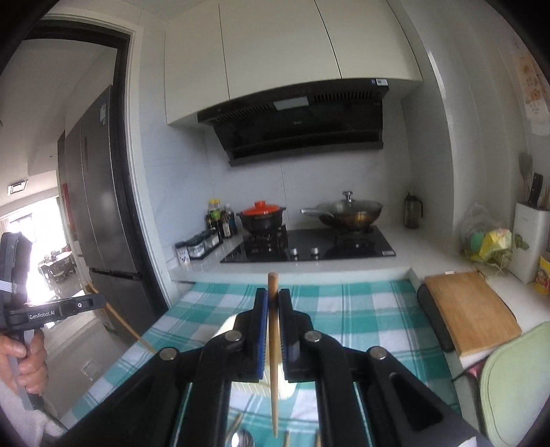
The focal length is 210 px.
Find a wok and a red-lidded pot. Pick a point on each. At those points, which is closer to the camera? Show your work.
Wok: at (348, 215), depth ≈ 80.4 cm
Red-lidded pot: at (264, 218), depth ≈ 98.2 cm
Comparison: 80.4 < 98.2
Closer to the camera: wok
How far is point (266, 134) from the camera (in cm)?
102.4
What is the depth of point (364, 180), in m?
1.103
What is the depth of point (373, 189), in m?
1.102
